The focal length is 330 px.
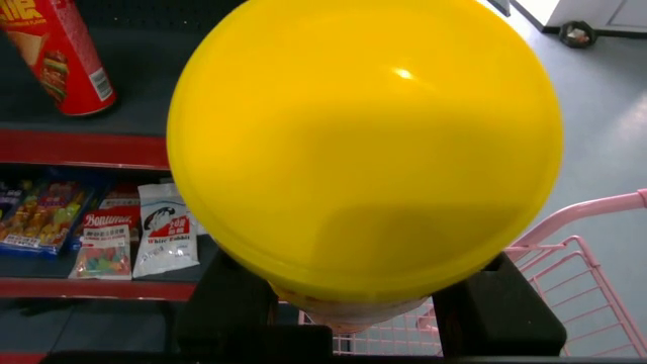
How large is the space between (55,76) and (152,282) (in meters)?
0.490

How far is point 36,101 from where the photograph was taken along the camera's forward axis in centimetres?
42.1

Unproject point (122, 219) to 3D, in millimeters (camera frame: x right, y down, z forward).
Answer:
(-446, 82, 742)

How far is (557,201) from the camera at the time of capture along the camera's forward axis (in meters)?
1.666

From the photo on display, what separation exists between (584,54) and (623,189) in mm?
1524

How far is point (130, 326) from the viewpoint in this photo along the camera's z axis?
1017 mm

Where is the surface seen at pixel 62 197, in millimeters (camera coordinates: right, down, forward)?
(-617, 34, 786)

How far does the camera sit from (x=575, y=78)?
2.449 metres

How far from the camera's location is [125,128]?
0.393m

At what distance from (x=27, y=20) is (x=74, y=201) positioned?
600 mm

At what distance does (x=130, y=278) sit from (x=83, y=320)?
20.06 inches

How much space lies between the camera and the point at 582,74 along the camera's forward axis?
2.485 m

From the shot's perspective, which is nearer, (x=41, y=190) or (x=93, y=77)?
(x=93, y=77)

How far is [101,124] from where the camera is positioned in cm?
39.6

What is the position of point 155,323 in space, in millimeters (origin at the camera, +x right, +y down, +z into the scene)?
(-515, 432, 1024)

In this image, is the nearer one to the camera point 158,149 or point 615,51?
point 158,149

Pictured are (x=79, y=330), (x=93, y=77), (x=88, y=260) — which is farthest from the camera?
(x=79, y=330)

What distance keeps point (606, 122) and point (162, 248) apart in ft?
8.699

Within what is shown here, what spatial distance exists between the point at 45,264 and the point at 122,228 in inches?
6.78

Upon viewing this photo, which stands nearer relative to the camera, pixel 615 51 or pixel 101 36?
pixel 101 36

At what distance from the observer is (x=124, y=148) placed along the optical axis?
389mm

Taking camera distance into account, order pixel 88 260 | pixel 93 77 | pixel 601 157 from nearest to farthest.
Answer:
pixel 93 77 < pixel 88 260 < pixel 601 157

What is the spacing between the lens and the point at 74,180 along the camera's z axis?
2.693 ft
